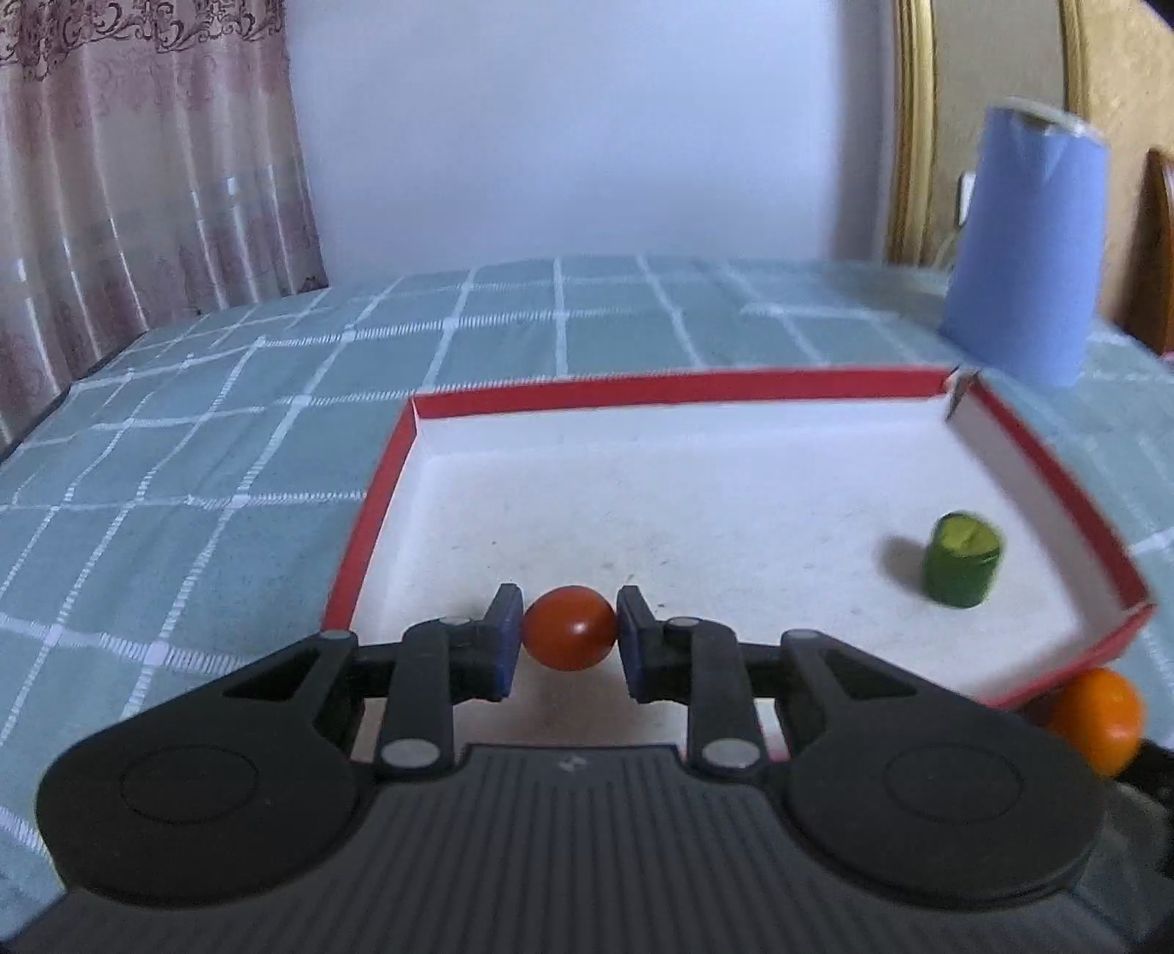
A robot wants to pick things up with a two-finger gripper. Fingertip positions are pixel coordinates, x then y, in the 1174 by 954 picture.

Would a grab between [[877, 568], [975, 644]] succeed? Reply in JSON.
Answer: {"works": false, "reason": "slips"}

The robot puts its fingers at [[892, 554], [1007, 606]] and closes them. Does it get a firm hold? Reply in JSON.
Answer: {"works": true}

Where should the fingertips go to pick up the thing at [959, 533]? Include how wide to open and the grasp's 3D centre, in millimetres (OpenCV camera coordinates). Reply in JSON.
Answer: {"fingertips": [[899, 542], [1003, 608]], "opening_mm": 56, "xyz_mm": [156, 46, 180]}

